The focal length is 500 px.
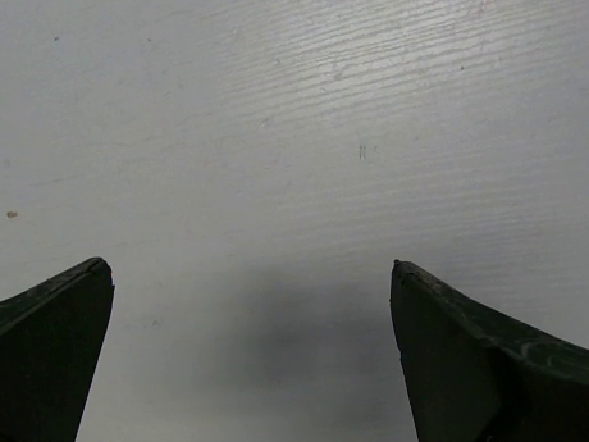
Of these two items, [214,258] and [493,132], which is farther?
[214,258]

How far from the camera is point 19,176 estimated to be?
10.81 inches

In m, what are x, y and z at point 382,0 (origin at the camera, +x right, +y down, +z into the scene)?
(0.040, -0.101, 0.231)

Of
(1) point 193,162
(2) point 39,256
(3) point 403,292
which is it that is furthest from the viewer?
(2) point 39,256

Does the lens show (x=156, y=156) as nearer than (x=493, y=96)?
No

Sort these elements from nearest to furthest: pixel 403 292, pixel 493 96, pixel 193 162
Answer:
pixel 403 292, pixel 493 96, pixel 193 162

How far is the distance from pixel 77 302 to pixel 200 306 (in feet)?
0.486

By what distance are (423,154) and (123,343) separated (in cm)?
19.0

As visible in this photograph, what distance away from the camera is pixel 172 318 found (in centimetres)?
27.1

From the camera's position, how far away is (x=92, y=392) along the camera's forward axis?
28.6 cm

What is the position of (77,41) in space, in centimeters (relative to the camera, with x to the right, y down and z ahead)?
(-11.5, -9.5, 25.8)

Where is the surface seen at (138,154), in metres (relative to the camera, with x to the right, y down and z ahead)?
(-0.082, -0.035, 0.261)

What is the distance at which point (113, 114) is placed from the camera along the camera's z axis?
26.0 centimetres

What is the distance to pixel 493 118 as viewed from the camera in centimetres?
23.1

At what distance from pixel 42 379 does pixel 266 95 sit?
17.6cm

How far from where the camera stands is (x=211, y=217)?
0.850 feet

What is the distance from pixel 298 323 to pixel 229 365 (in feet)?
0.150

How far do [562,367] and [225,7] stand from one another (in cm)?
22.3

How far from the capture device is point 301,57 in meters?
0.241

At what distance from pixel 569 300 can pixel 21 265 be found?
0.288 meters

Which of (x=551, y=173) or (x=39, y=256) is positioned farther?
(x=39, y=256)

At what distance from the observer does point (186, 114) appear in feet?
0.832

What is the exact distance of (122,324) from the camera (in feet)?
0.907
